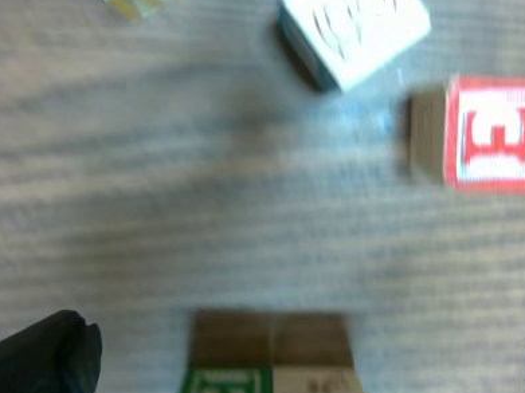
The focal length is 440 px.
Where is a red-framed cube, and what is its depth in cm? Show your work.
Position in the image: (500, 107)
Edge pixels: (495, 190), (499, 78)
Size in pixels = √((499 − 495)² + (190 − 78)²) = 112 px
Actual size ≈ 3.1 cm
Distance from the camera = focal length × actual size / size in pixels = 440 × 3.1 / 112 = 12.2 cm
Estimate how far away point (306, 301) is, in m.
0.156
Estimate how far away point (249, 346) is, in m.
0.157
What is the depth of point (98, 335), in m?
0.099
